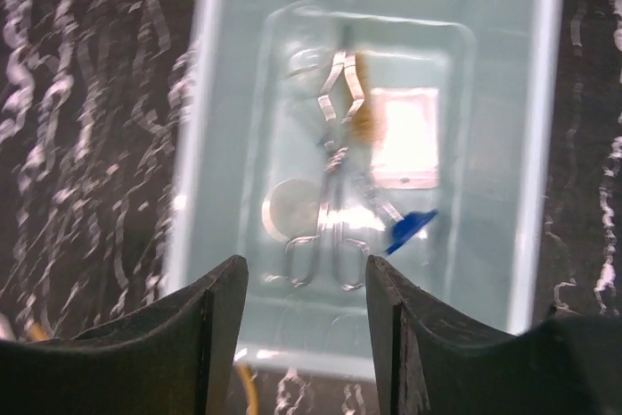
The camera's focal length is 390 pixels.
How far laterally do the gripper fingers have to travel to be aligned with the white packet at (404, 138)?
Options: right by 8.6 cm | left by 8.6 cm
right by 8.6 cm
how much further does the gripper need to advance to be level with the white packet at (404, 138)
Options: 4.6 cm | 9.8 cm | 44.2 cm | 20.8 cm
20.8 cm
In 3D, how far are the fingertips from the bin at (534, 178)?
Options: 4.0 cm | 10.0 cm | 6.3 cm | 15.8 cm
15.8 cm
